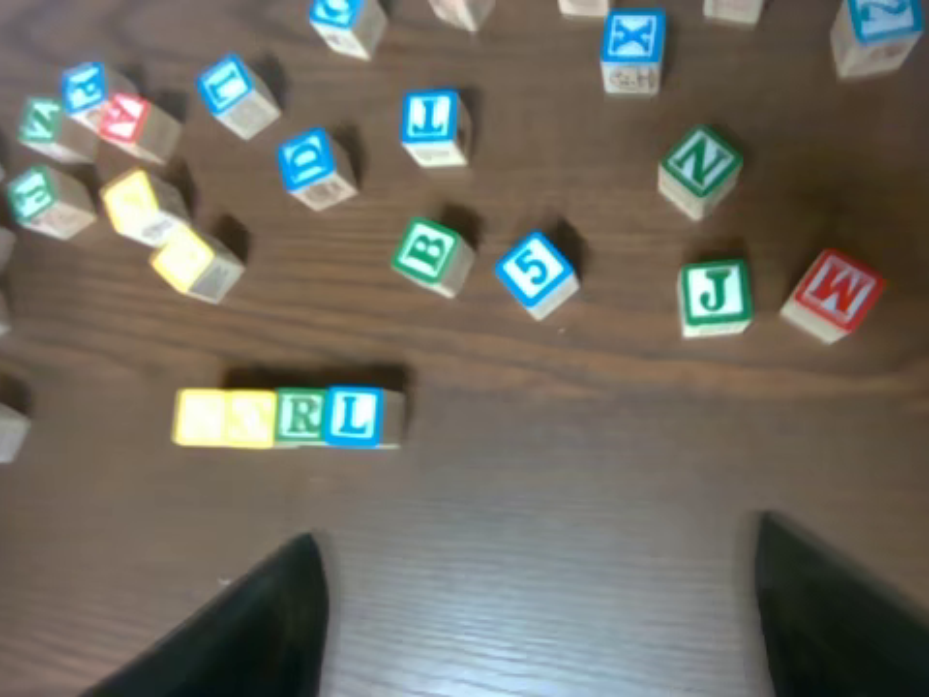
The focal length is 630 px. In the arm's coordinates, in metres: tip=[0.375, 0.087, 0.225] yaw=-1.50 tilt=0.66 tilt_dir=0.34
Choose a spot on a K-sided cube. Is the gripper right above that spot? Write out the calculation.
K-sided cube: at (839, 291)
Spot straight below the gripper: (615, 507)
Gap right in the picture ≈ 0.105 m
Gap up in the picture ≈ 0.098 m
Picture right, in the arm's axes = (cos(yaw), sin(yaw)) = (cos(-1.50), sin(-1.50)) = (0.071, -0.997)
Picture up, in the arm's axes = (-sin(yaw), cos(yaw)) = (0.997, 0.071)
Move = gap right × picture right + gap up × picture up = 0.105 × (0.071, -0.997) + 0.098 × (0.997, 0.071) = (0.105, -0.098) m
Goal = tip + move = (0.375, 0.087) + (0.105, -0.098) = (0.480, -0.011) m
Length of the move = √(0.105² + (-0.098)²) = 0.144 m
Lined up (within 0.02 m)? 0.144 ≥ 0.02, so no
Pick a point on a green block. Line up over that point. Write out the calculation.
Green block: at (300, 403)
Spot straight below the gripper: (615, 507)
Gap right in the picture ≈ -0.160 m
Gap up in the picture ≈ 0.051 m
Picture right, in the arm's axes = (cos(yaw), sin(yaw)) = (cos(-1.50), sin(-1.50)) = (0.071, -0.997)
Picture up, in the arm's axes = (-sin(yaw), cos(yaw)) = (0.997, 0.071)
Move = gap right × picture right + gap up × picture up = -0.160 × (0.071, -0.997) + 0.051 × (0.997, 0.071) = (0.039, 0.163) m
Goal = tip + move = (0.375, 0.087) + (0.039, 0.163) = (0.414, 0.250) m
Length of the move = √(0.039² + 0.163²) = 0.168 m
Lined up before moving (within 0.02 m)? 0.168 ≥ 0.02, so no
